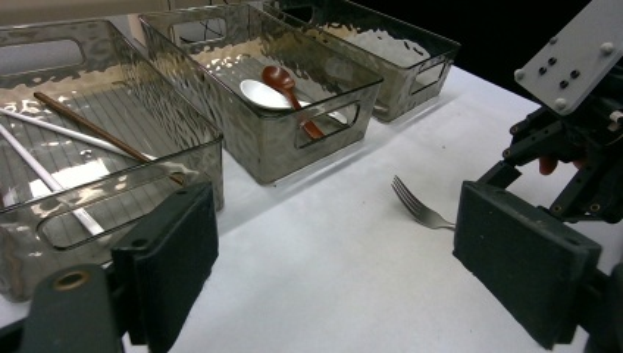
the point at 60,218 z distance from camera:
24.4 centimeters
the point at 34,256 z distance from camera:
18.3 centimeters
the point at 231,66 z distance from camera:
46.6 centimeters
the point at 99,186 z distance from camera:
18.3 centimeters
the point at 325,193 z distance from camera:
30.6 centimeters
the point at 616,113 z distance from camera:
19.5 centimeters
